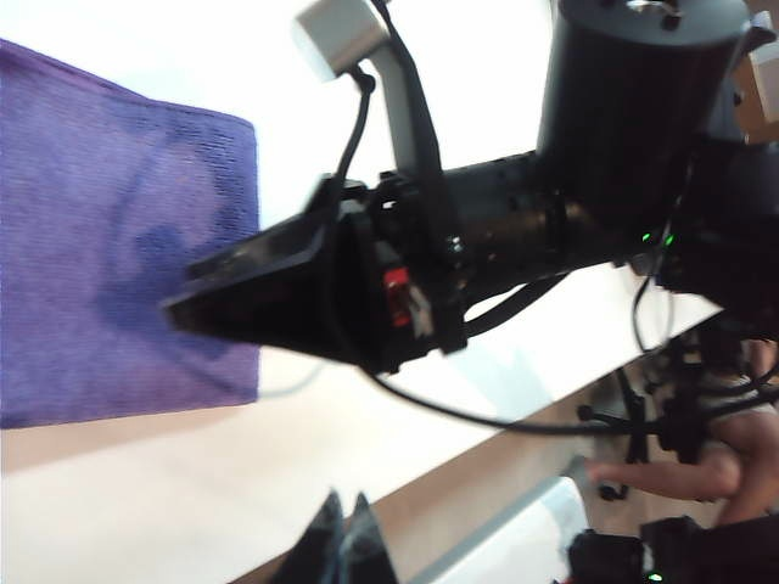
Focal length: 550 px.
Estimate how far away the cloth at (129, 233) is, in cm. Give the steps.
True size ≈ 15.3 cm
Opposite edges: (129, 90), (129, 415)
Size in pixels = 415 - 90 = 325 px
Depth = focal length * true size / size in pixels = 550 * 15.3 / 325 = 25.9 cm
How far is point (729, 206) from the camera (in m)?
0.208
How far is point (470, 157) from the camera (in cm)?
53.6
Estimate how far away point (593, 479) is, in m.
2.486
